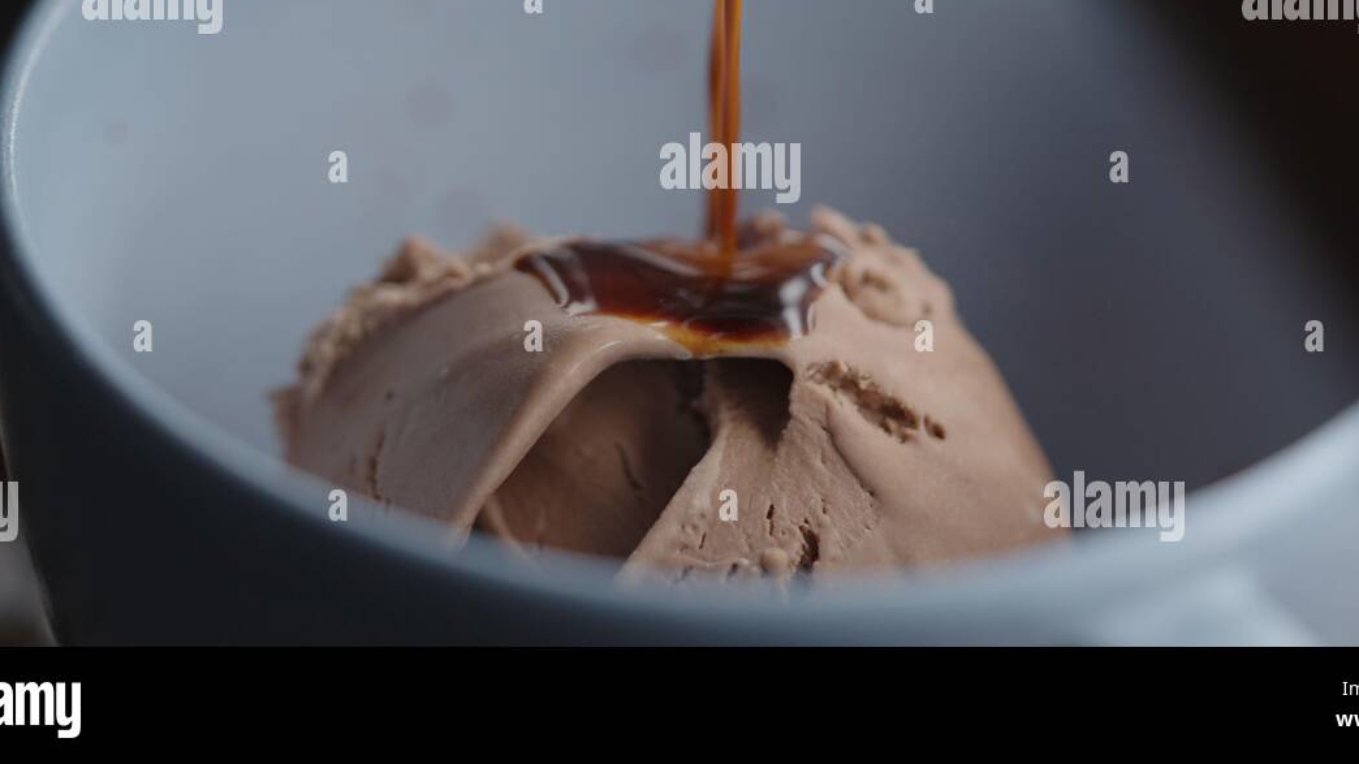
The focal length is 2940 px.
camera distance difference the chocolate ice cream scoop at pixel (678, 406) vs pixel (292, 566) (centimeters) = 3
farther of pixel (622, 353) and pixel (453, 587) = pixel (622, 353)
distance between the chocolate ice cream scoop at pixel (678, 406) and pixel (292, 566) (centimeters) = 4
pixel (1321, 371) distance from viewpoint (centimeters) = 21
